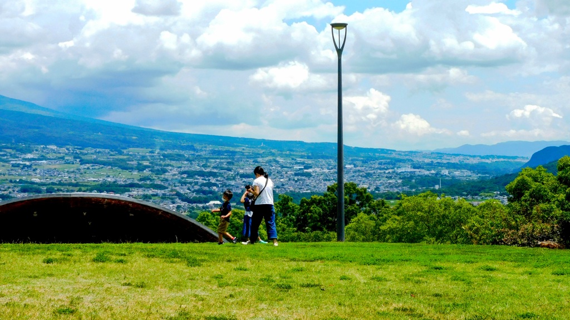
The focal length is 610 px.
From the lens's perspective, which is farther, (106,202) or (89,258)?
(106,202)

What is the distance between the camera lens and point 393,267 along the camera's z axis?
12.9m

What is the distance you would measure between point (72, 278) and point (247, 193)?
7365 millimetres

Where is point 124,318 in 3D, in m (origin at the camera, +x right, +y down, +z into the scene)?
(-2.02, 2.00, 7.67)

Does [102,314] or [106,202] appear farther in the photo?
[106,202]

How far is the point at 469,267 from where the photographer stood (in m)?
13.0

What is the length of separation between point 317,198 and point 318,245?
174 feet

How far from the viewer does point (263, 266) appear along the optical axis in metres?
12.5

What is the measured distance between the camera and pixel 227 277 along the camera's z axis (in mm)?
11031

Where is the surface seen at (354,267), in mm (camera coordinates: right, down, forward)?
(1473, 2295, 12898)

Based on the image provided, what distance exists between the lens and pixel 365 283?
1098cm

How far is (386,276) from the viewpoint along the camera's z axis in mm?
11750

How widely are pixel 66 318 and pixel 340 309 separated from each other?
3.66 m

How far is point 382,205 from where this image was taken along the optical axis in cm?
7169

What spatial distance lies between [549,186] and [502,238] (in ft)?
12.3

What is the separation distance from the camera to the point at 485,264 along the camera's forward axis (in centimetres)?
1340

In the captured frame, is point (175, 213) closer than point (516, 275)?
No

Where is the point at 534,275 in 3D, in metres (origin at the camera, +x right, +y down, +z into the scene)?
(4.95, 2.30, 12.07)

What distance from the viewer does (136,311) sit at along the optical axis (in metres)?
8.06

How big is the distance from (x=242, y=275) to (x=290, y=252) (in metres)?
3.81

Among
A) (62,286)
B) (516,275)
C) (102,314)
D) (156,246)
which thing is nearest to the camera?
(102,314)

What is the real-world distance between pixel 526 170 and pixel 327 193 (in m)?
43.0

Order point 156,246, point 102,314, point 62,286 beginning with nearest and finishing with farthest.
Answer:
point 102,314, point 62,286, point 156,246
